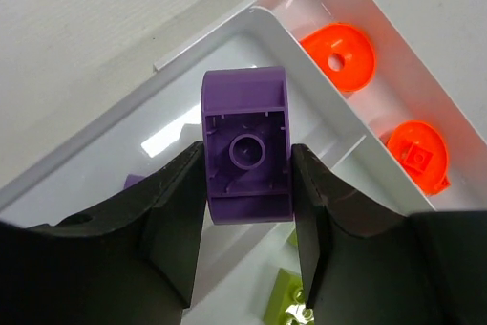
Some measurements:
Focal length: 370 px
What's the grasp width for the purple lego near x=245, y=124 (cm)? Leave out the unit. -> 3.1
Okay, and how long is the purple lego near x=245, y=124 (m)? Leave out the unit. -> 0.059
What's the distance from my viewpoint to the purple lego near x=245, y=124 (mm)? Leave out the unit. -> 141
